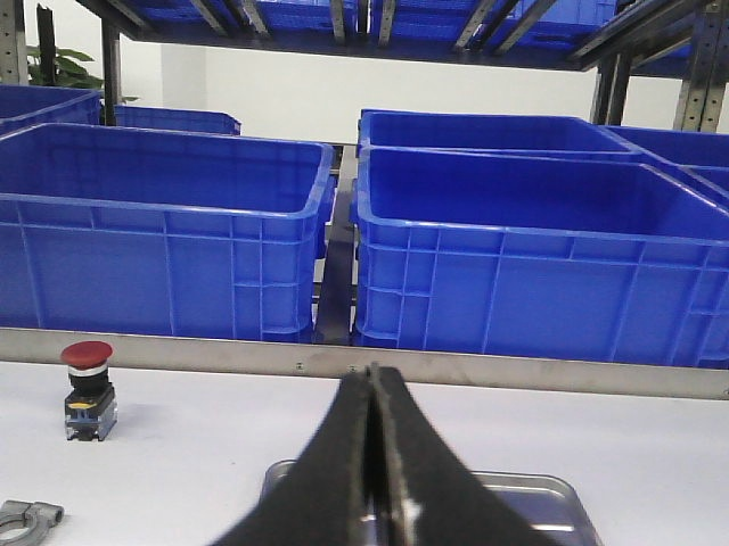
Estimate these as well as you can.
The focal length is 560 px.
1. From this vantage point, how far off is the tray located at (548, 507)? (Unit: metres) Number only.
0.417
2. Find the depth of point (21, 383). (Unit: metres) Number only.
0.548
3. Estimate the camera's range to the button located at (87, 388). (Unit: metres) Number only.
0.458
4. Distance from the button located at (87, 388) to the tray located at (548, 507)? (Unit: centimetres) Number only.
37.1
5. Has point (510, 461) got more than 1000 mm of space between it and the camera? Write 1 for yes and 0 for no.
0
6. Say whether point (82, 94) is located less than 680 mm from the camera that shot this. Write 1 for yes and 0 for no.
0
